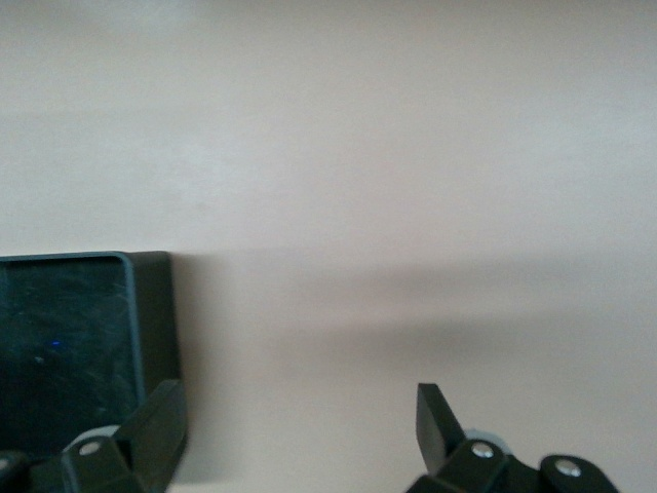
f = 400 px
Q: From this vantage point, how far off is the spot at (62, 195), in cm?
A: 41.0 centimetres.
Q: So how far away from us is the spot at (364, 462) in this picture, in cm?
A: 42.9 centimetres.
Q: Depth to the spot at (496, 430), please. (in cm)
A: 42.4 centimetres.
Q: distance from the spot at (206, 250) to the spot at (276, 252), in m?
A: 0.073 metres.
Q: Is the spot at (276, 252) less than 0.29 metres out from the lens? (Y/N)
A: N.
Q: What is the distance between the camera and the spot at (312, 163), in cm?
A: 40.3 centimetres.
